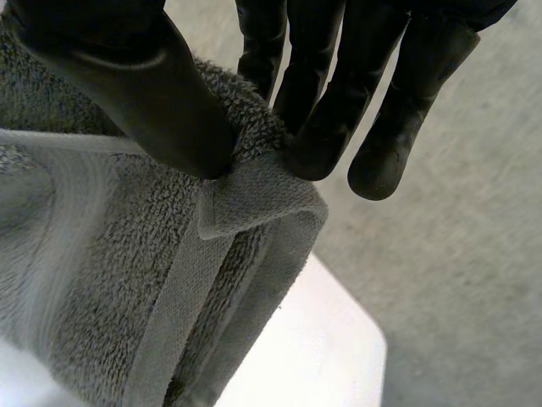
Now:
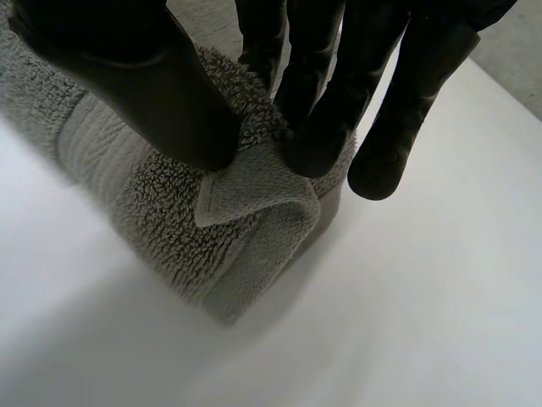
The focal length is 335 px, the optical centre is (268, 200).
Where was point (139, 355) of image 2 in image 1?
out of view
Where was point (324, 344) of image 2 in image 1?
out of view
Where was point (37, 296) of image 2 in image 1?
out of view
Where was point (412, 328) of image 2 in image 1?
out of view
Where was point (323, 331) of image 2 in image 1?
out of view
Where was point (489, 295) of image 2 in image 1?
out of view
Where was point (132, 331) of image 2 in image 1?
out of view
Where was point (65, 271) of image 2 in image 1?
out of view
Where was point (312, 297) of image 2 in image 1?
out of view
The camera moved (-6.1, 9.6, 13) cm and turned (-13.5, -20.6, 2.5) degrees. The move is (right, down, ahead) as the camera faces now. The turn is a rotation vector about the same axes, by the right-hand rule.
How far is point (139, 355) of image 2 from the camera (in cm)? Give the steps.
Same point in image 1: out of view, so can't triangulate
Estimated depth ≈ 14.1 cm
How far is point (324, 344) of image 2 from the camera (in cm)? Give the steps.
Same point in image 1: out of view, so can't triangulate
Estimated depth ≈ 17.7 cm
